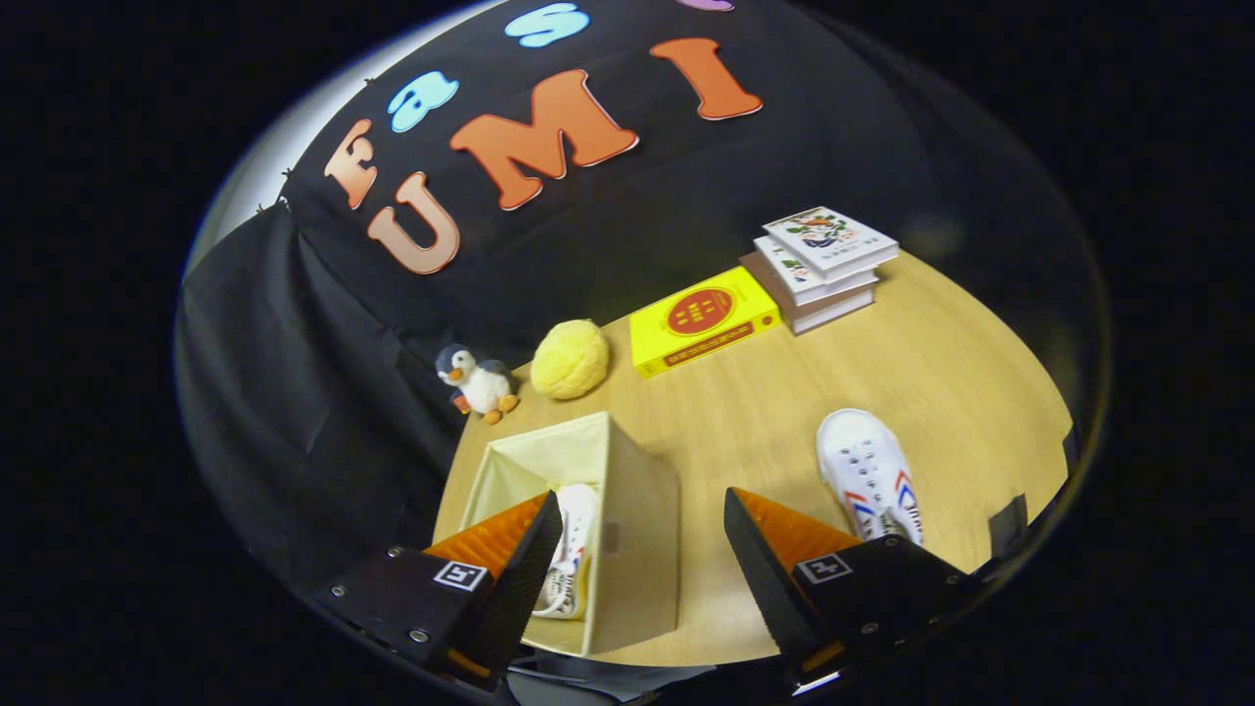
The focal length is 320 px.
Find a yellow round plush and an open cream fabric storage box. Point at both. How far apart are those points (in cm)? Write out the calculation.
Yellow round plush: at (571, 360), depth ≈ 56.8 cm
Open cream fabric storage box: at (627, 520), depth ≈ 24.4 cm
Gap in the image plane ≈ 19.6 cm
Depth gap = 56.8 - 24.4 = 32.4 cm
Straight-line distance = √(gap in the image plane² + depth gap²) = √(19.6² + 32.4²) = 37.9 cm
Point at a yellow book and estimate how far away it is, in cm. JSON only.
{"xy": [700, 318], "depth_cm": 55.5}
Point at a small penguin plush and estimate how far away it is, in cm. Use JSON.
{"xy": [477, 382], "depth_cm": 68.0}
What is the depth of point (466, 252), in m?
0.729
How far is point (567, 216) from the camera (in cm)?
66.7
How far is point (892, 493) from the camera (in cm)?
20.0
